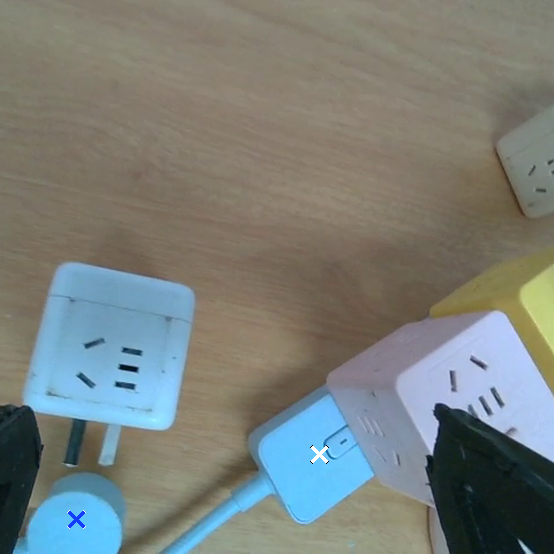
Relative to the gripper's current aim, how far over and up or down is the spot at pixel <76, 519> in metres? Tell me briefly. Slide 0.060 metres to the left and 0.090 metres down.
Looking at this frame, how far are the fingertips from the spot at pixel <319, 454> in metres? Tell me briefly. 0.128 metres from the fingertips.
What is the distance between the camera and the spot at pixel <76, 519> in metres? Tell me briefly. About 0.174 metres from the camera.
